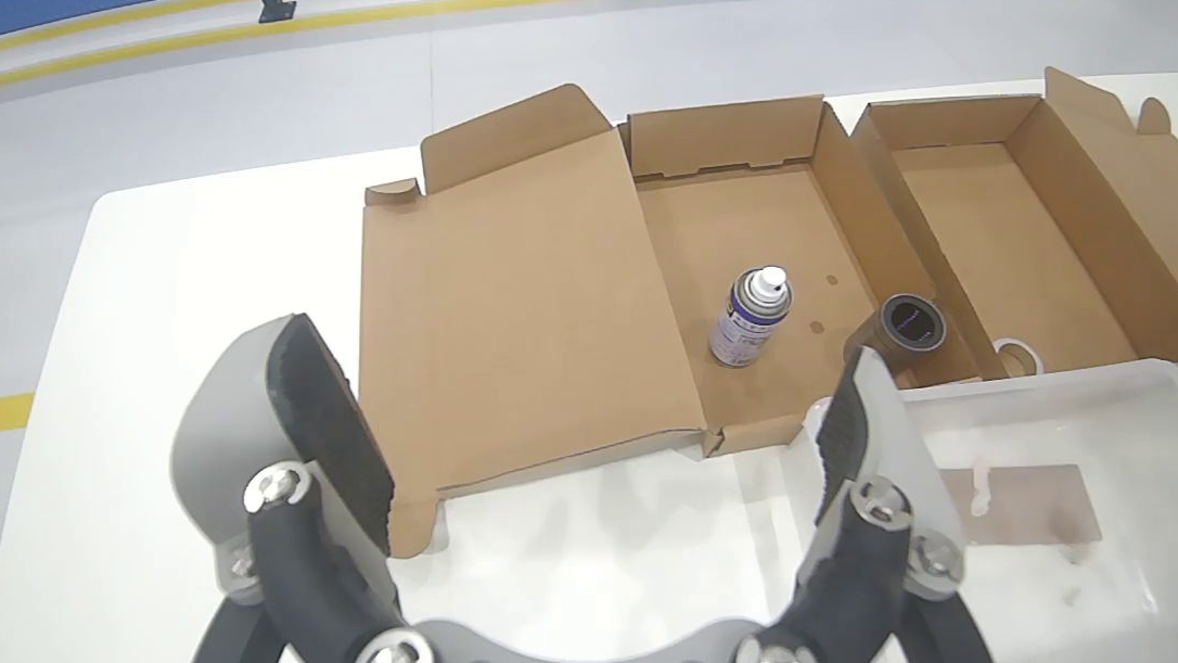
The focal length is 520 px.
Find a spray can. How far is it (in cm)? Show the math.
Pixel: (747, 318)
Endpoints: (728, 306), (777, 326)
Apparent size = sqrt((777 - 728)^2 + (326 - 306)^2) = 53 px
True size: about 3.8 cm
Depth = focal length * true size / apparent size = 520 * 3.8 / 53 = 37.3 cm
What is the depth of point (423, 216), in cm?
51.8
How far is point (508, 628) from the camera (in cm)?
36.2
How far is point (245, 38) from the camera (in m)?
1.962
